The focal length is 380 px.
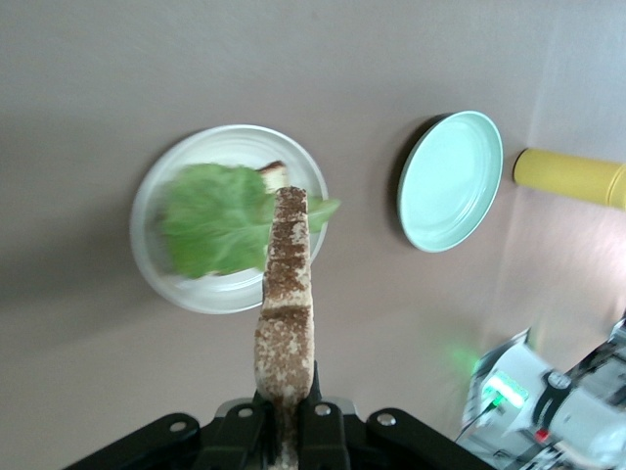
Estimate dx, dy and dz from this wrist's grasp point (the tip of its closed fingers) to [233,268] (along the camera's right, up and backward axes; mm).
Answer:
(-76, 31, -231)

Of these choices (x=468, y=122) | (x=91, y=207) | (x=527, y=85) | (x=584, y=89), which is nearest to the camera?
(x=91, y=207)

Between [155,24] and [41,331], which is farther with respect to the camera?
[41,331]

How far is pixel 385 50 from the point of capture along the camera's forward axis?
424 mm

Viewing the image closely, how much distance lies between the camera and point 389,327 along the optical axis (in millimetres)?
613

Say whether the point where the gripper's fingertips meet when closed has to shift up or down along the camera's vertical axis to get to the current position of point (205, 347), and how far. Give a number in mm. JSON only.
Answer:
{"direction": "down", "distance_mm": 65}

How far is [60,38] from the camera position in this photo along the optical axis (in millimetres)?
279

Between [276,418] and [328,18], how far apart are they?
1.245 feet

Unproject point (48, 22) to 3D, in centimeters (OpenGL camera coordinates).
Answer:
(-19.4, 15.7, -27.3)

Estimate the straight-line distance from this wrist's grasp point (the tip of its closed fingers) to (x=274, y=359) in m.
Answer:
0.05

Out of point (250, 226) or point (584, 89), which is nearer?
point (250, 226)

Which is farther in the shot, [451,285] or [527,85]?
[451,285]

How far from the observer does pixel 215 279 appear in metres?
0.41

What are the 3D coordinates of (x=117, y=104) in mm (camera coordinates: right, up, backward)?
(-165, 112, -313)

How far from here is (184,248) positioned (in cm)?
36.0

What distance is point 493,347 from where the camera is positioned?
32.96 inches

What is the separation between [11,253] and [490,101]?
0.59 meters

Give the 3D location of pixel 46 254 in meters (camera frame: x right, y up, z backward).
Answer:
(-0.233, -0.013, -0.324)

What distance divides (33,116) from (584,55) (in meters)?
0.77

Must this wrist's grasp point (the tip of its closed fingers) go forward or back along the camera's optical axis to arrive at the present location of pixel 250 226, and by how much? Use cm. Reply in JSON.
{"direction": "forward", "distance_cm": 21.9}

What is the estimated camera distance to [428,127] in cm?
50.0

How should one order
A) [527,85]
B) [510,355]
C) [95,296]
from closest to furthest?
[95,296] < [527,85] < [510,355]

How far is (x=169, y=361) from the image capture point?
0.43 metres

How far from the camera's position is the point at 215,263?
37.6 centimetres

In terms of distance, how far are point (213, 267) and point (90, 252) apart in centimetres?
11.0

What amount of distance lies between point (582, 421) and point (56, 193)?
91.1 centimetres

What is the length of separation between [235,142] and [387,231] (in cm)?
25.7
